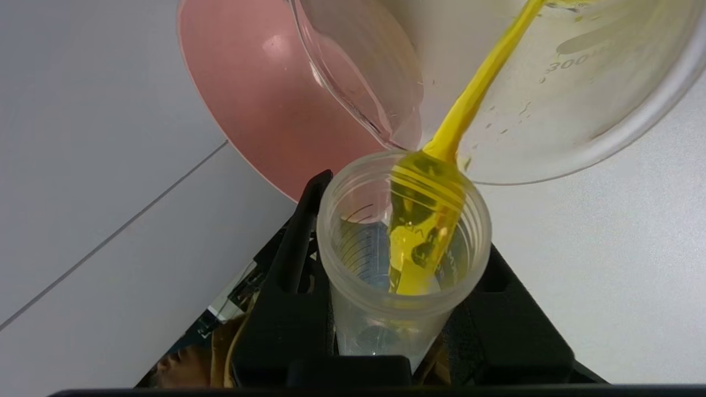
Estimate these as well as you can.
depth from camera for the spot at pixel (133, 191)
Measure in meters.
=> Around 0.321 meters.
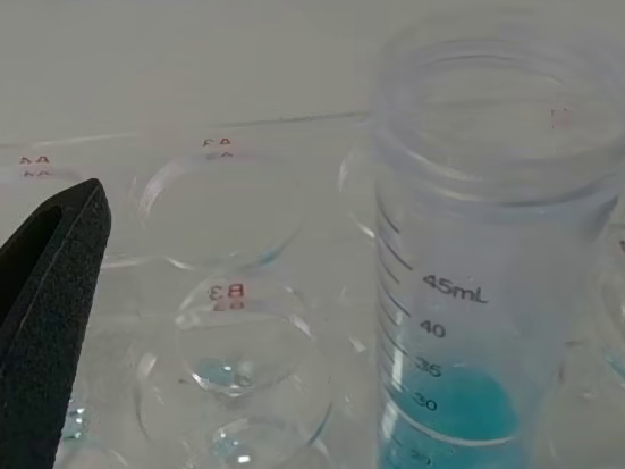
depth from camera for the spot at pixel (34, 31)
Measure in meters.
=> Around 0.293 meters.
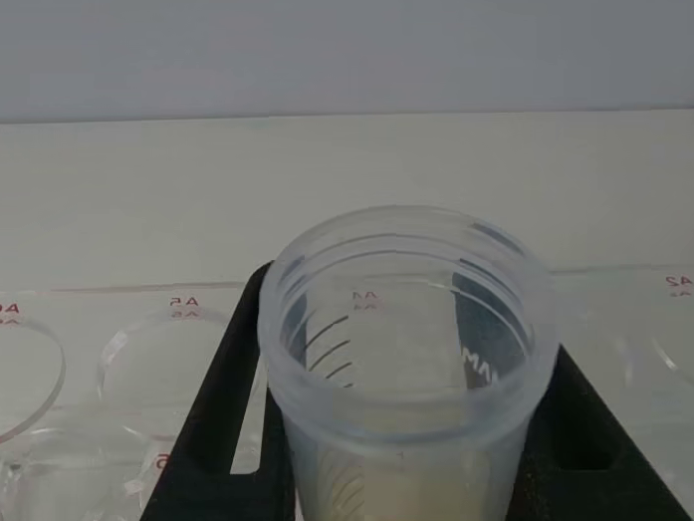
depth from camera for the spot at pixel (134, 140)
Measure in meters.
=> Around 0.302 meters.
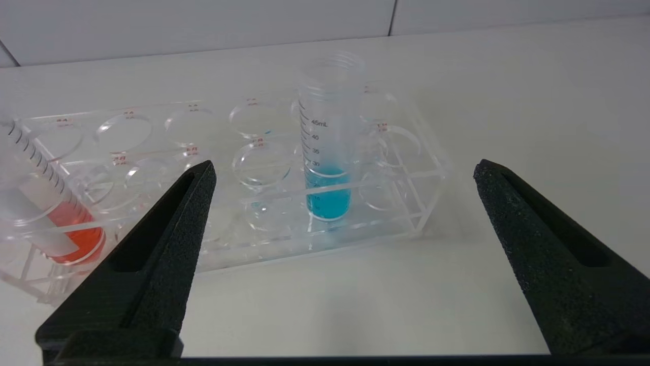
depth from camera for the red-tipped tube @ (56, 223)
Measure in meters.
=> Around 0.163 meters.
